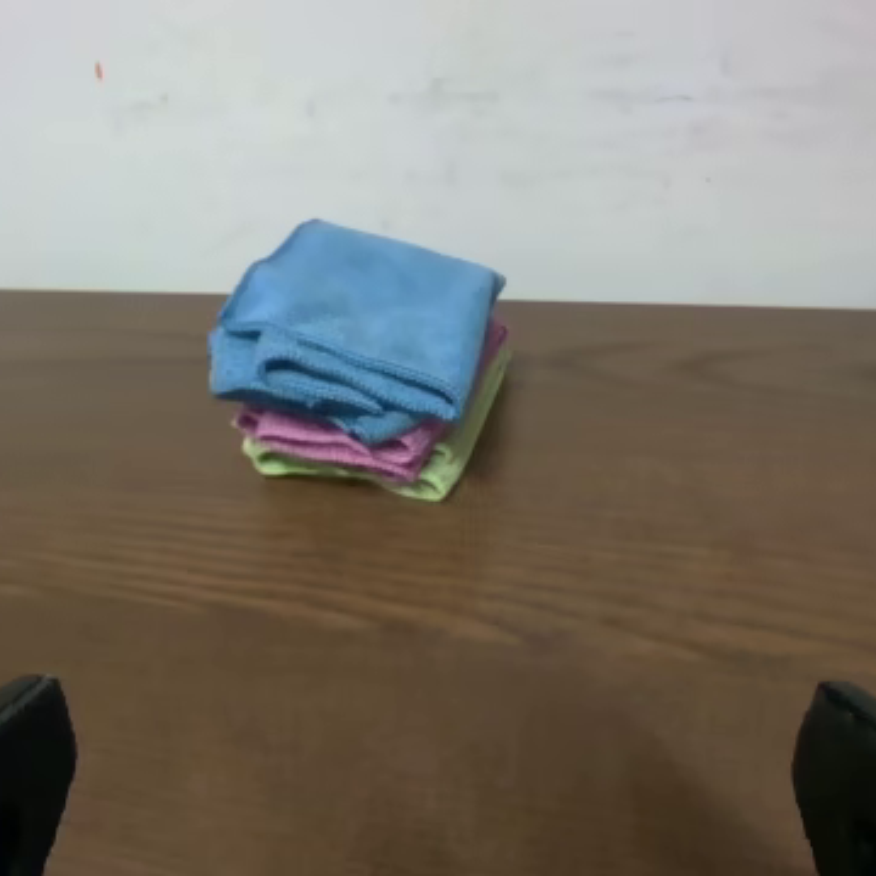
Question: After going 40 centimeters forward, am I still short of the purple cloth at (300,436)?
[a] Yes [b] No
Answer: b

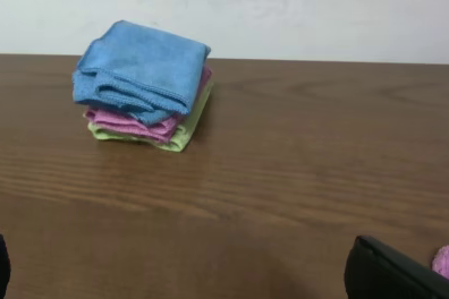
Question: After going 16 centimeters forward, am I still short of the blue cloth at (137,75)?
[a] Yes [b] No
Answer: a

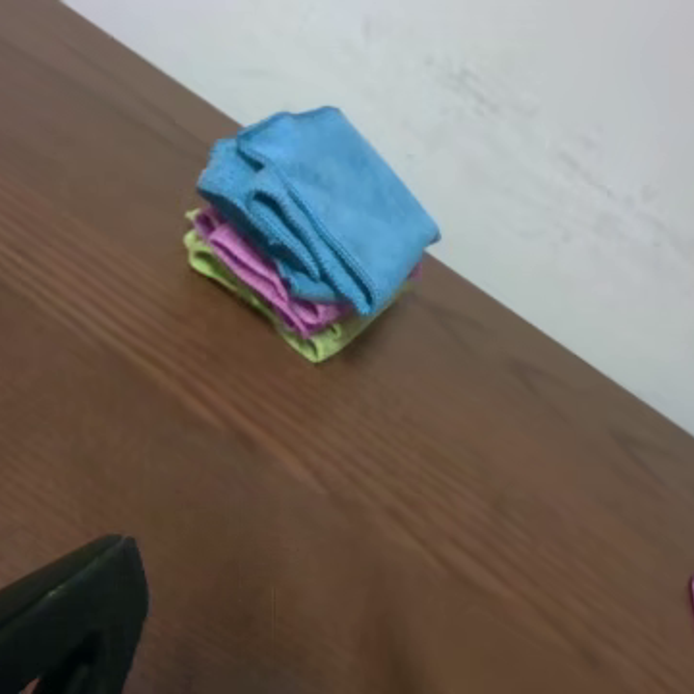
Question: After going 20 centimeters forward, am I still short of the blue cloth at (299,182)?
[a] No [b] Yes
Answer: b

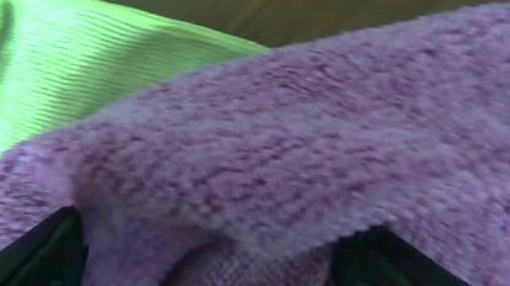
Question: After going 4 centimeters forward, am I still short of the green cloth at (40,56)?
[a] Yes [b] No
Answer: a

